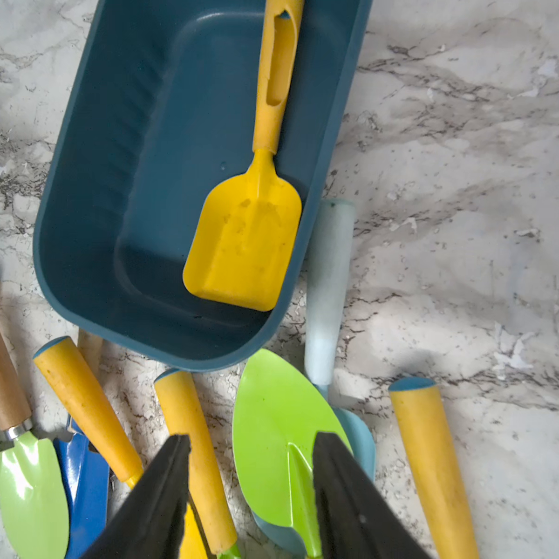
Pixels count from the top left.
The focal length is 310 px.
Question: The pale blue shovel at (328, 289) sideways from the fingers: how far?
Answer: 4.7 cm right

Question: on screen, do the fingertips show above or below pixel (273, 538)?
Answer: Above

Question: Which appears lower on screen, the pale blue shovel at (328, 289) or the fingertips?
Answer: The fingertips

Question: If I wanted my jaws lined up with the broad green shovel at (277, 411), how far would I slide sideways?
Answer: 2.0 cm right

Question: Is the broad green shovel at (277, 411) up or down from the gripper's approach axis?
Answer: Down

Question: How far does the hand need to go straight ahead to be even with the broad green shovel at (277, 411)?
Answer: About 7.5 cm

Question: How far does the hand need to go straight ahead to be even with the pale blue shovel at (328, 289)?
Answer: About 9.4 cm

